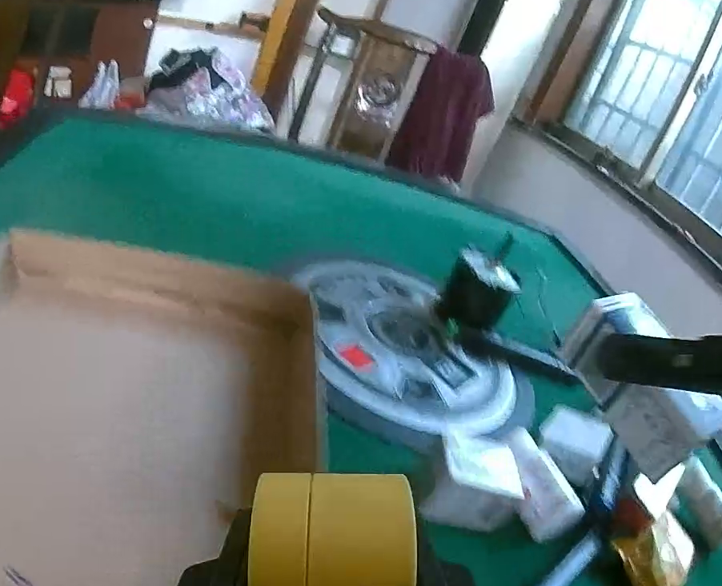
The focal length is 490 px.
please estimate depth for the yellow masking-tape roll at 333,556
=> Relative to the camera, the yellow masking-tape roll at 333,556 sits at a depth of 0.085 m.
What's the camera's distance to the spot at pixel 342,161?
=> The range from the camera to the spot at pixel 342,161 is 0.718 m.
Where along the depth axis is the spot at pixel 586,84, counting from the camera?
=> The spot at pixel 586,84 has a depth from the camera of 1.965 m.
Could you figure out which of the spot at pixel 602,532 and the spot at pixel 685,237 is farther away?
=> Between the spot at pixel 602,532 and the spot at pixel 685,237, the one lying at greater depth is the spot at pixel 685,237.
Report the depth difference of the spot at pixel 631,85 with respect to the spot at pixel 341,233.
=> The range offset of the spot at pixel 631,85 beyond the spot at pixel 341,233 is 1.264 m.
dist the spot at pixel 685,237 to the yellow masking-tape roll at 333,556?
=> Straight-line distance, the spot at pixel 685,237 to the yellow masking-tape roll at 333,556: 1.632 m.
